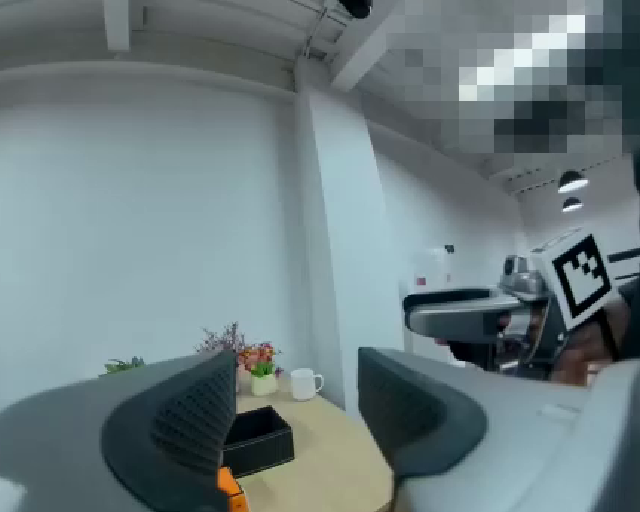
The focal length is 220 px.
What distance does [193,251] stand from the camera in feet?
3.575

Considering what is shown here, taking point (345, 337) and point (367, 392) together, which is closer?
point (367, 392)

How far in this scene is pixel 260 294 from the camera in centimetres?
124.9

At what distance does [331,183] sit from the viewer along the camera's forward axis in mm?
1327

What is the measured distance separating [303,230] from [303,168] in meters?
0.431

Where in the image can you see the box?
(233, 491)

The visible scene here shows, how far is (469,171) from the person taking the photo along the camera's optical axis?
128.29 inches

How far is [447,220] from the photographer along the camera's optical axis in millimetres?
2516

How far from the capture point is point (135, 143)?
953 mm

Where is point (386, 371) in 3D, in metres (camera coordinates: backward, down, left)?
(-0.076, 0.042, -0.025)

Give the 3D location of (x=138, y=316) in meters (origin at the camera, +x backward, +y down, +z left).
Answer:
(-0.903, 0.320, 0.901)

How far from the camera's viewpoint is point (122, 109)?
902mm

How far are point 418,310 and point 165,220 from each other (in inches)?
49.67

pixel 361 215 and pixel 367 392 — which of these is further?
pixel 361 215

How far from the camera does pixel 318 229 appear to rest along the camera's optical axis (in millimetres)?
1330

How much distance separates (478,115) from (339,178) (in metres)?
2.591

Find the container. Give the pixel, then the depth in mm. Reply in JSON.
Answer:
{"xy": [259, 440], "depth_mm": 393}

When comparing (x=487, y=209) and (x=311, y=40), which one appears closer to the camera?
(x=311, y=40)

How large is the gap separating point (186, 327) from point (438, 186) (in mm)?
2923
